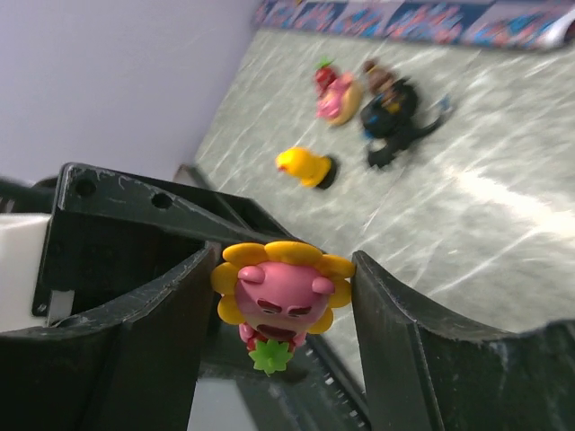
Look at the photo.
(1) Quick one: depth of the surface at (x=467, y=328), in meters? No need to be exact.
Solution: 0.07 meters.
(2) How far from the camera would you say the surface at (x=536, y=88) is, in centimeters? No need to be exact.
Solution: 28 centimeters.
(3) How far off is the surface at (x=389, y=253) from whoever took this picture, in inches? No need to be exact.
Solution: 13 inches.
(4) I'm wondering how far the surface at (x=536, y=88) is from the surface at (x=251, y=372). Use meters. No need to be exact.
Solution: 0.30 meters.
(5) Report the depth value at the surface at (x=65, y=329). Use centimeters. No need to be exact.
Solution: 7 centimeters.
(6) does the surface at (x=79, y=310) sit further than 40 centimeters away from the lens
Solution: No.
